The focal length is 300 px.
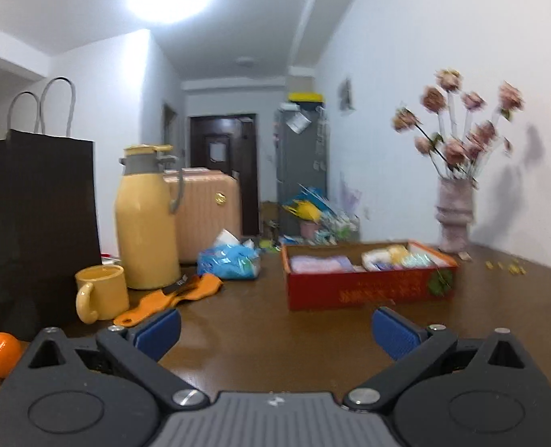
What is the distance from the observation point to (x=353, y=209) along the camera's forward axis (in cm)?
253.5

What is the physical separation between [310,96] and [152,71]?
6.188 ft

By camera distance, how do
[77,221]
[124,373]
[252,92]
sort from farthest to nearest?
[252,92] → [77,221] → [124,373]

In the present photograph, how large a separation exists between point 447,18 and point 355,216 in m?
1.779

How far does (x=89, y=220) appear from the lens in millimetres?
523

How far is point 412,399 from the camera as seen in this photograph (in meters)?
0.052

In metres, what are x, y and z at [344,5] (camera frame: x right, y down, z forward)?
(0.604, -1.958, 2.110)

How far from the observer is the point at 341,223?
2.386m

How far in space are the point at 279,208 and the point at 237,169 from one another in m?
1.788

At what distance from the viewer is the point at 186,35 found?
287.4 centimetres

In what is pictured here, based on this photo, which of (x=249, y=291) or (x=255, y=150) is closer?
(x=249, y=291)

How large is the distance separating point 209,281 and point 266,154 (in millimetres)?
4585

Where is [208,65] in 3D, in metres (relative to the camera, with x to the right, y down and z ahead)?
(-0.975, -2.319, 3.878)

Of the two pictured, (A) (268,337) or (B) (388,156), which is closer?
(A) (268,337)

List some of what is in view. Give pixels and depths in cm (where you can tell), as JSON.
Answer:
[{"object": "orange cloth", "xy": [174, 298], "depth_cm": 53.6}, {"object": "red open box", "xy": [367, 288], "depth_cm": 48.8}, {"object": "blue plastic packet", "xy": [228, 260], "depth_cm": 66.8}, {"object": "folded lilac cloth", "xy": [321, 264]}, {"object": "yellow mug", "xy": [99, 292], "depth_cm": 43.2}]

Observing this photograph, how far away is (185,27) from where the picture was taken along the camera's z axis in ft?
8.823

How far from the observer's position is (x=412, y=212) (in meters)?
1.543

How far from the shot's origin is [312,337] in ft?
1.330
